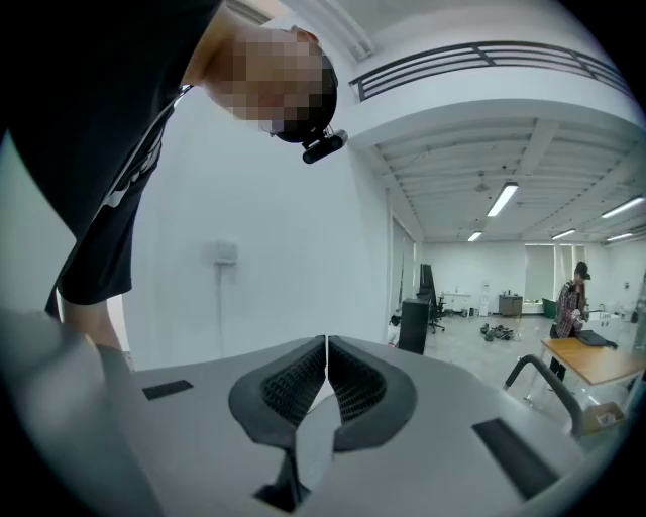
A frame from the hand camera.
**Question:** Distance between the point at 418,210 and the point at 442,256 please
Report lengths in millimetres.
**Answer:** 2895 millimetres

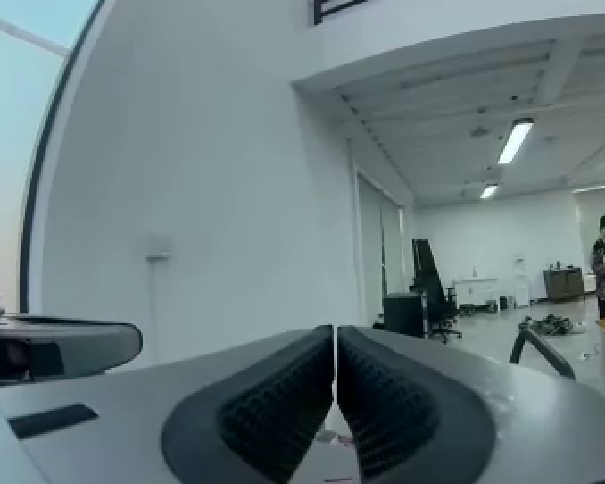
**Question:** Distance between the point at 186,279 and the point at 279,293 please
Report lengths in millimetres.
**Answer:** 599 millimetres

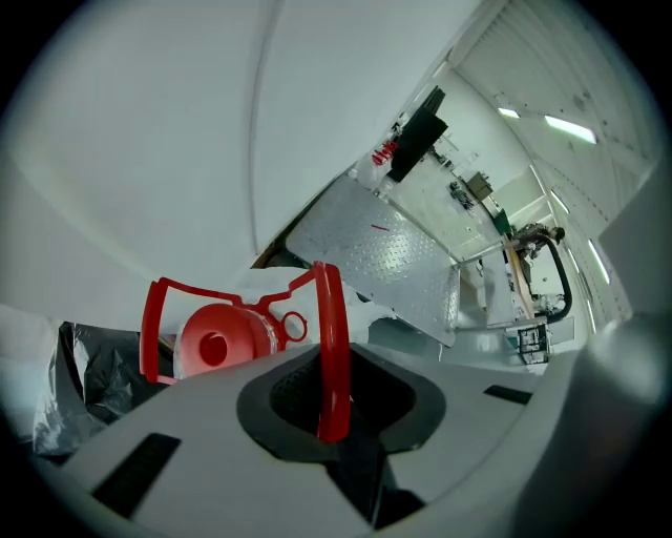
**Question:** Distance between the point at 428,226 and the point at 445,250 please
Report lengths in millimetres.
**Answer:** 442 millimetres

